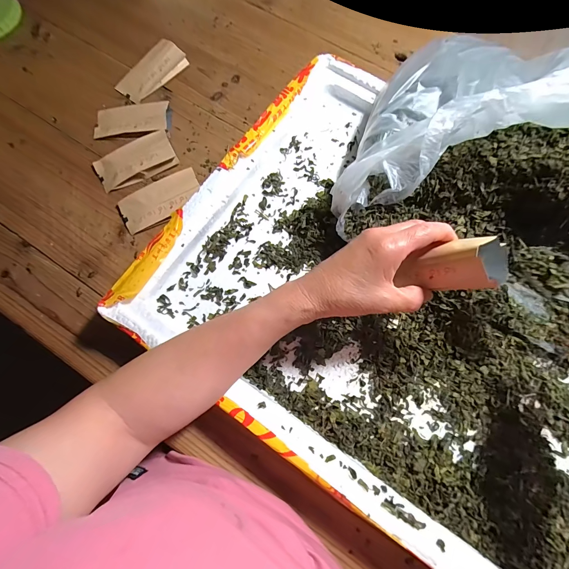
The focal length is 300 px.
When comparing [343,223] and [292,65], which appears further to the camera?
[292,65]

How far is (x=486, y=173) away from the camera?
0.316 meters

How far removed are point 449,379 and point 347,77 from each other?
1.347 feet

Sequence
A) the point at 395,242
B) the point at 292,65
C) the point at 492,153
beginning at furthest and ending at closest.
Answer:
1. the point at 292,65
2. the point at 492,153
3. the point at 395,242

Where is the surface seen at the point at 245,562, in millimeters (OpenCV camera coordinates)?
(-25, 175, 189)

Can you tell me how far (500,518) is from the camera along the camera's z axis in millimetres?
288

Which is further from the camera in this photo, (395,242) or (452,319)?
(452,319)

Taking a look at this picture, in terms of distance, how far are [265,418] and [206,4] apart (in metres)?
0.671

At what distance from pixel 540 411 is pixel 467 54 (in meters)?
0.414

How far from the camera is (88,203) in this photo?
40.4cm

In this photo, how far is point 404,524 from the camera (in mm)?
274

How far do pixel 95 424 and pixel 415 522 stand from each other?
29.1cm

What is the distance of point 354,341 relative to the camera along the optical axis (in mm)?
340

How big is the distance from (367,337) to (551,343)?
0.202 meters

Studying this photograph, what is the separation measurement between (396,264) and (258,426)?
0.199 metres

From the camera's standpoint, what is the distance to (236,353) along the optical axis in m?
0.264

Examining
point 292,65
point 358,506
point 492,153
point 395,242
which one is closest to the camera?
point 395,242

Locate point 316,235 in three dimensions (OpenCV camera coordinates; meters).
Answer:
(0.039, -0.060, 0.362)

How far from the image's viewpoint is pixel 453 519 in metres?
0.286

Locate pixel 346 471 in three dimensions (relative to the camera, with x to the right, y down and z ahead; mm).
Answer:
(60, 180, 288)

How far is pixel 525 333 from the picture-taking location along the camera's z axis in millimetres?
333

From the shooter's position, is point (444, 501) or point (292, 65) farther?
point (292, 65)

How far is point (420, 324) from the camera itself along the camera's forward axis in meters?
0.342
